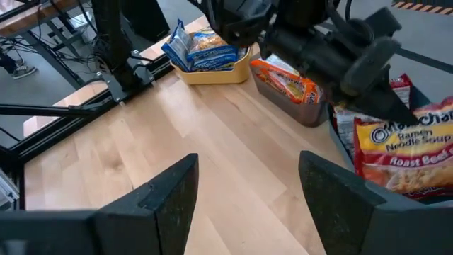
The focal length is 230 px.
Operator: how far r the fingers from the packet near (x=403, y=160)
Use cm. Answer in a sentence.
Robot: It measures 28.4 centimetres.
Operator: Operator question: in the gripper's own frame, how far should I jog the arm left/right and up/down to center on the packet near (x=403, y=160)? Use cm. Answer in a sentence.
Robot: Go 21.6 centimetres to the right and 8.6 centimetres down.
